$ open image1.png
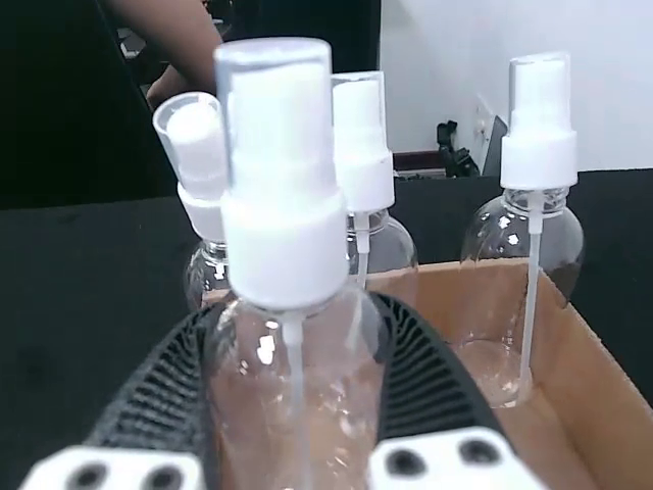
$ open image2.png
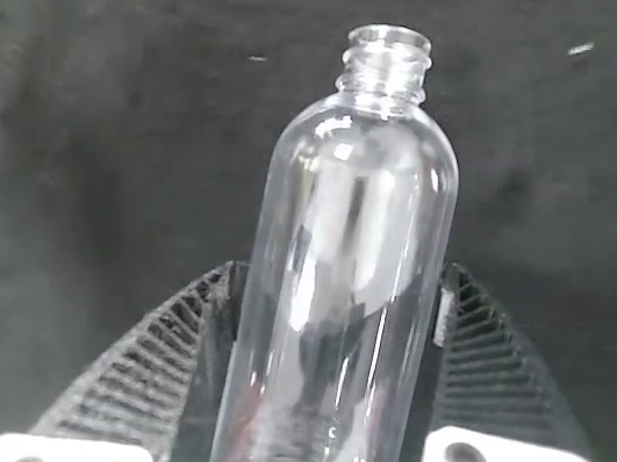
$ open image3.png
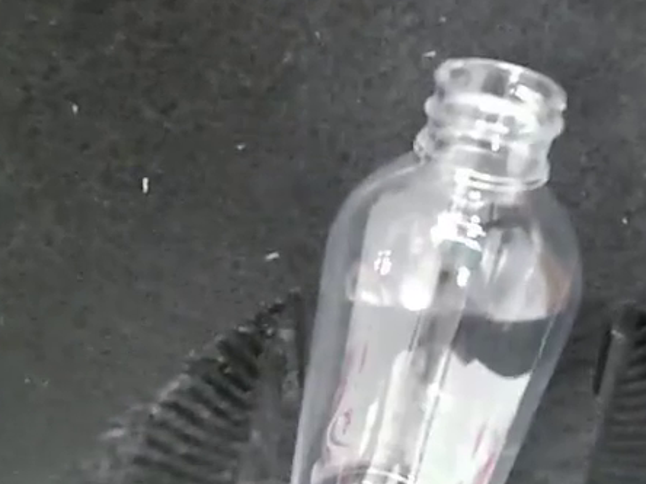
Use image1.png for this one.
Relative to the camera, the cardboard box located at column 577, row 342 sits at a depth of 19 cm.
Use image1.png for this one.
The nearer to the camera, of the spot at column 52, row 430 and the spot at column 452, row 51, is the spot at column 52, row 430.
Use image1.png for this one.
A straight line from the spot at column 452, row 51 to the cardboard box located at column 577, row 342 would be 175 cm long.
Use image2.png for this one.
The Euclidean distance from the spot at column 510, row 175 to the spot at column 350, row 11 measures 6 cm.
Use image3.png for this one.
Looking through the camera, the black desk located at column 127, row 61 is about 12 cm away.
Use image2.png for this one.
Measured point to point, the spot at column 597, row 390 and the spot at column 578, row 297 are 2 cm apart.
